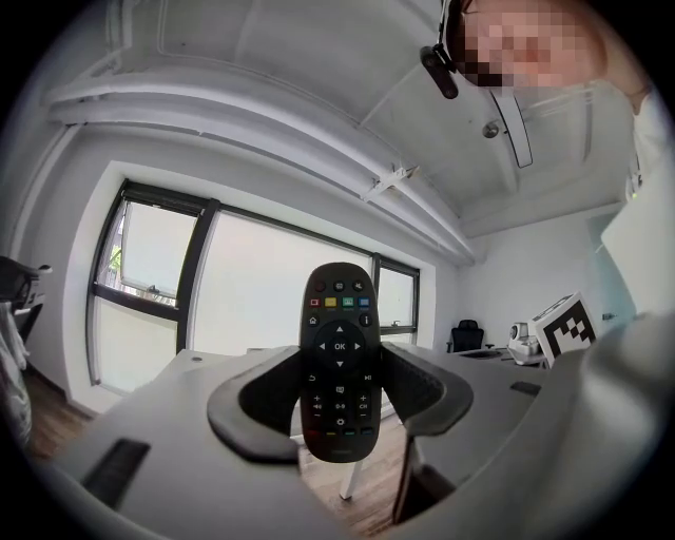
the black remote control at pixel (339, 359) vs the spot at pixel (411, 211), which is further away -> The spot at pixel (411, 211).
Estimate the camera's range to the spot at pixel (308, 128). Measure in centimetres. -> 64.5 centimetres or so.
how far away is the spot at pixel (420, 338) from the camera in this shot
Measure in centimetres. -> Approximately 195.6 centimetres.
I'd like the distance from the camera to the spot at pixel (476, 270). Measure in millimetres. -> Close to 2260 millimetres.
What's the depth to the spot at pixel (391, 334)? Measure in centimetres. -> Approximately 183.4 centimetres.
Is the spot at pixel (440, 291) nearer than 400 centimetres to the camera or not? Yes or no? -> yes
